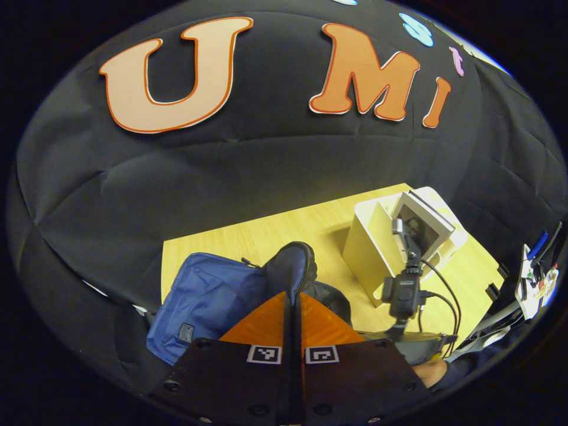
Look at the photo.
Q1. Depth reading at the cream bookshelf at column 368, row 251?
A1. 16.0 inches, roughly.

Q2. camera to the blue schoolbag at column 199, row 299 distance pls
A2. Depth: 13.3 inches.

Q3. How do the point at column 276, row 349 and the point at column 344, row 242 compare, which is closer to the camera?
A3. It looks like the point at column 276, row 349 is nearer.

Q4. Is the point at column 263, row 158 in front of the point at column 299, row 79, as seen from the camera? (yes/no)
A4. No.

